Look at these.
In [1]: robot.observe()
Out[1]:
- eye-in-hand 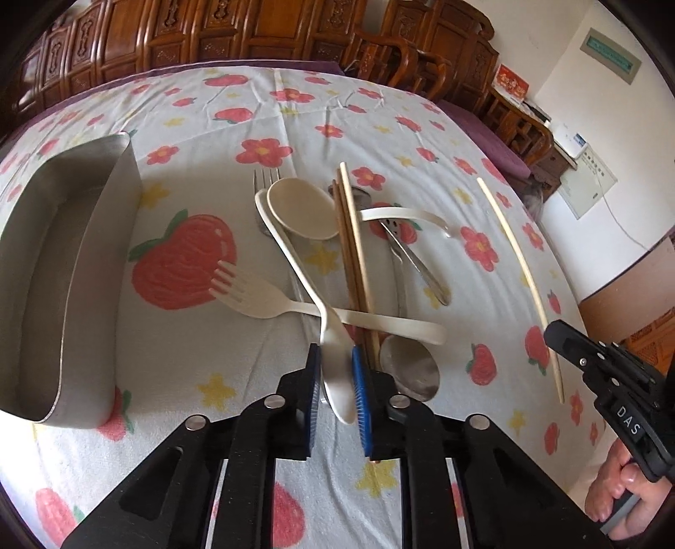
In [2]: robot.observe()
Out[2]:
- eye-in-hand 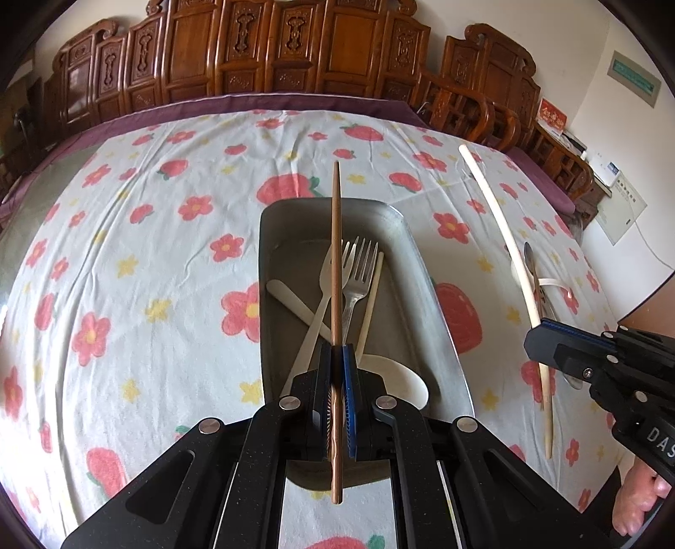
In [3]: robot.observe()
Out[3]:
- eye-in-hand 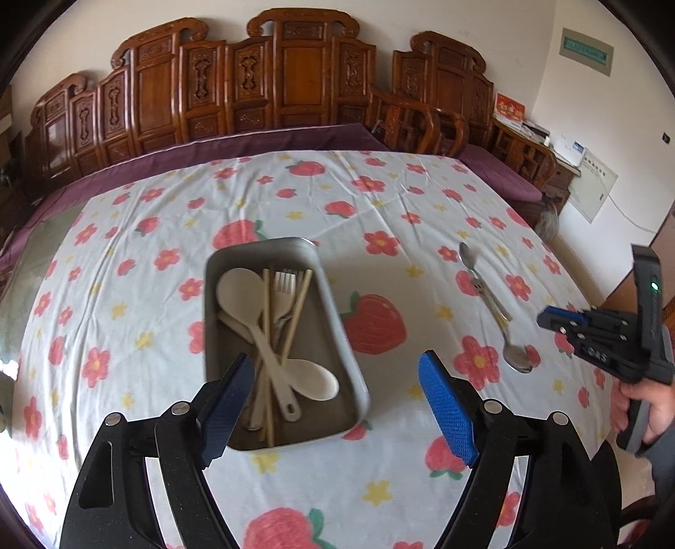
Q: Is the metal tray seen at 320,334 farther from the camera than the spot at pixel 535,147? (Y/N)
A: N
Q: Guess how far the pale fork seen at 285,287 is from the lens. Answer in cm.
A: ~27.9 cm
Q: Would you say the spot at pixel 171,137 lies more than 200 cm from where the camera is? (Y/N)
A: N
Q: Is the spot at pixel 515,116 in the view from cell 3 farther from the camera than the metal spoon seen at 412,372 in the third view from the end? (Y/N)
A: Y
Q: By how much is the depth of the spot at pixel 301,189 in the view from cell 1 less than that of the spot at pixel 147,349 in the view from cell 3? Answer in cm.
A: 5.0 cm
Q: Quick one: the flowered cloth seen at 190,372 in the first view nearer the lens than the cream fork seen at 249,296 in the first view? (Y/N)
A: Y
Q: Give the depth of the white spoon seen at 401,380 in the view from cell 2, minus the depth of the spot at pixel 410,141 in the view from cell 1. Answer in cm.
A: -14.7 cm
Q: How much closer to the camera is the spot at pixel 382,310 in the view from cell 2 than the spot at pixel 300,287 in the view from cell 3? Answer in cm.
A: 6.4 cm
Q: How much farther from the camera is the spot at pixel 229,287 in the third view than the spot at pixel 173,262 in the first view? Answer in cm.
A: 11.4 cm
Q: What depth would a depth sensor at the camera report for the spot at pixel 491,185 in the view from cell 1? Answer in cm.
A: ~34.6 cm
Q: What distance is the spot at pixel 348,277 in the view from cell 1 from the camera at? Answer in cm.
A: ~17.3 cm
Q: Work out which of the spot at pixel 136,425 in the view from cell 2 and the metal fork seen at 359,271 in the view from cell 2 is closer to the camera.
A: the spot at pixel 136,425 in the view from cell 2
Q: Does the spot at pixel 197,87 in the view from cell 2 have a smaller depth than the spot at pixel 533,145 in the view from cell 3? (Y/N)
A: Y
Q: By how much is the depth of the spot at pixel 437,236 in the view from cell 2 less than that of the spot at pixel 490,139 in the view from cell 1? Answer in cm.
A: 49.5 cm
